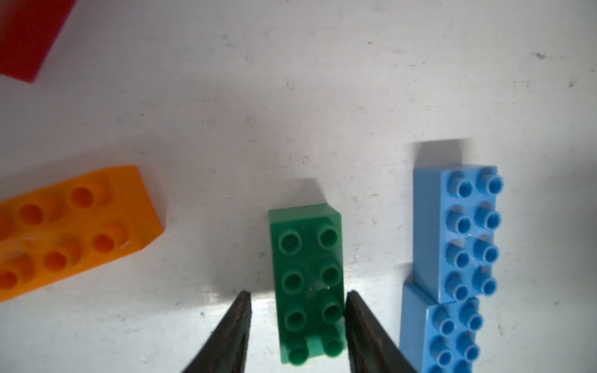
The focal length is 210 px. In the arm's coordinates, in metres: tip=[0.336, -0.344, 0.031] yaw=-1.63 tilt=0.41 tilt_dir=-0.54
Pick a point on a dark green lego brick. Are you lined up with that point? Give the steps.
Dark green lego brick: pixel (307, 283)
Where the gripper would land: (297, 300)
Offset right in the image ≈ 0.005 m
Offset up in the image ≈ 0.008 m
Image right, in the arm's axes = (cos(yaw), sin(yaw)) = (cos(-1.63), sin(-1.63)) = (-0.059, -0.998)
Image up, in the arm's axes = (-sin(yaw), cos(yaw)) = (0.998, -0.059)
Move = offset right · image right + offset up · image up = 0.005 · (-0.059, -0.998) + 0.008 · (0.998, -0.059) = (0.008, -0.005) m
Goal = tip + move = (0.336, -0.344) + (0.008, -0.005) = (0.344, -0.349) m
Distance to move = √(0.008² + (-0.005)²) = 0.009 m
Lined up (within 0.02 m)? 0.009 < 0.02, so yes
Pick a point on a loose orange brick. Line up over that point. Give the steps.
Loose orange brick: pixel (71, 226)
Where the gripper would land: (297, 300)
Offset right in the image ≈ -0.081 m
Offset up in the image ≈ 0.037 m
Image right, in the arm's axes = (cos(yaw), sin(yaw)) = (cos(-1.63), sin(-1.63)) = (-0.059, -0.998)
Image up, in the arm's axes = (-sin(yaw), cos(yaw)) = (0.998, -0.059)
Move = offset right · image right + offset up · image up = -0.081 · (-0.059, -0.998) + 0.037 · (0.998, -0.059) = (0.042, 0.079) m
Goal = tip + move = (0.336, -0.344) + (0.042, 0.079) = (0.378, -0.265) m
Distance to move = √(0.042² + 0.079²) = 0.089 m
Lined up before moving (within 0.02 m)? 0.089 ≥ 0.02, so no
